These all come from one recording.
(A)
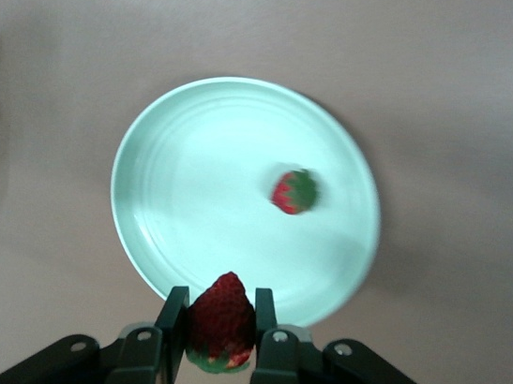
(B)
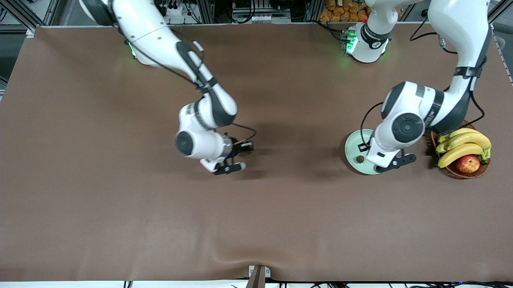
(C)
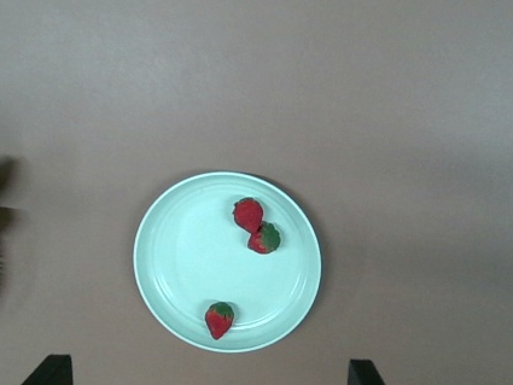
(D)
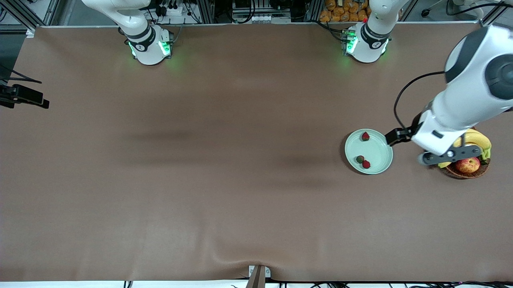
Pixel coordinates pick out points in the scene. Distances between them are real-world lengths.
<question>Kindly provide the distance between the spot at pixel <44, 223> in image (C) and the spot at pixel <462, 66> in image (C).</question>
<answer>around 47.4 cm</answer>
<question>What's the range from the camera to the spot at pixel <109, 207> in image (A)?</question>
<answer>around 31.6 cm</answer>
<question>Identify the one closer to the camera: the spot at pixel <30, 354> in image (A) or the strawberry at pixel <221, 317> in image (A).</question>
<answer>the strawberry at pixel <221, 317> in image (A)</answer>
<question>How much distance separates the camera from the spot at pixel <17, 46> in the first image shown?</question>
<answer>around 28.6 cm</answer>
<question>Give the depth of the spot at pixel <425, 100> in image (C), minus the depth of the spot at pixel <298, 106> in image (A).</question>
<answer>23.5 cm</answer>
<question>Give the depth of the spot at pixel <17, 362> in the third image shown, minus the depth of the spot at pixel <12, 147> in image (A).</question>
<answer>24.2 cm</answer>
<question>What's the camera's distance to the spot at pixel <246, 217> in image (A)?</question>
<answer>around 28.5 cm</answer>
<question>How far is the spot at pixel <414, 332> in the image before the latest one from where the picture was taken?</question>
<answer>around 51.1 cm</answer>
